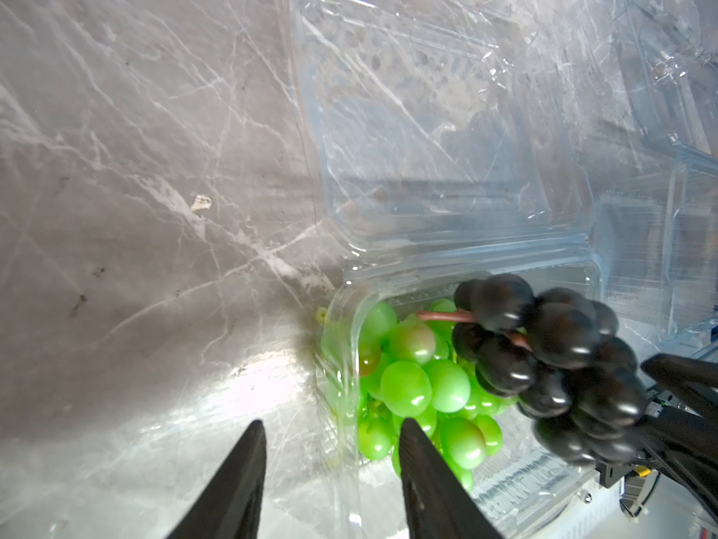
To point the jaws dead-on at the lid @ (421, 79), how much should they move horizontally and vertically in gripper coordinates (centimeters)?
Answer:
You'd move 4.8 centimeters to the right and 9.8 centimeters up.
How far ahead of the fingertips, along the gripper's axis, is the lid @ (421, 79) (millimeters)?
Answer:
Around 132 millimeters to go.
